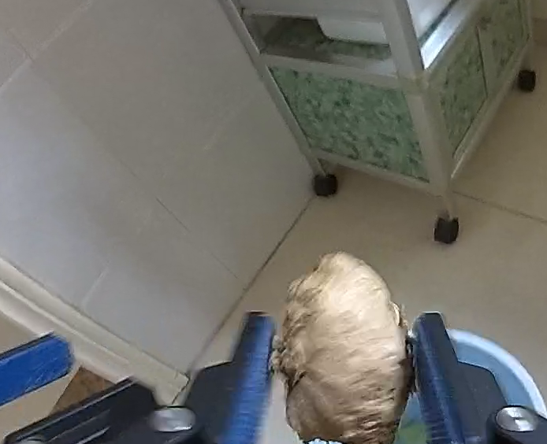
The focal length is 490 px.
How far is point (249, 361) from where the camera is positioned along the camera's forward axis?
0.104 meters

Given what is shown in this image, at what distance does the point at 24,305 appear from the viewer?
61.5 cm

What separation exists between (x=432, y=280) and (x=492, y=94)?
1.119 ft

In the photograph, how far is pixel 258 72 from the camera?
78.9 cm

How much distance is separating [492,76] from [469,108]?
0.092m

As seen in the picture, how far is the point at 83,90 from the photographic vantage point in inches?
23.44

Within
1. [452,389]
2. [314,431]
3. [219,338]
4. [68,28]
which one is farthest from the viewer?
[219,338]

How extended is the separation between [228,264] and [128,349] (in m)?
0.247

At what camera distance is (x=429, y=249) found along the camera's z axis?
81.6 cm

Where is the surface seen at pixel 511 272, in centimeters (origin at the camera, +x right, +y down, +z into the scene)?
(38.2, 8.5, 71.6)

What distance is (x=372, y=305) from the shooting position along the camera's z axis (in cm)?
11.4

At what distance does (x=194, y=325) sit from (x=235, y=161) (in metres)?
0.315

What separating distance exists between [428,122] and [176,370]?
641mm

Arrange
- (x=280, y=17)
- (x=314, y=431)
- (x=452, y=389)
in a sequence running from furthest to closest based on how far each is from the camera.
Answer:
(x=280, y=17) → (x=314, y=431) → (x=452, y=389)

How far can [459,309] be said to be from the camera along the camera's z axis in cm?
73.2

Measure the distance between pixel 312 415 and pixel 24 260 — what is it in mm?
622

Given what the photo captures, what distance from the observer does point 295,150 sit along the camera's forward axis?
0.922 meters

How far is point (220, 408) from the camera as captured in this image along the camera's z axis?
3.55 inches

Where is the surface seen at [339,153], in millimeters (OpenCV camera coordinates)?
(117, -122, 861)

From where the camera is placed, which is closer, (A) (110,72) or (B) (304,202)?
(A) (110,72)

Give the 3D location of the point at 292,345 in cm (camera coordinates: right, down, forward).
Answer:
(0.4, 3.0, 11.4)

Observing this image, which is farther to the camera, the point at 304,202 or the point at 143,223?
the point at 304,202

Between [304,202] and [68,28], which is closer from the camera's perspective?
[68,28]
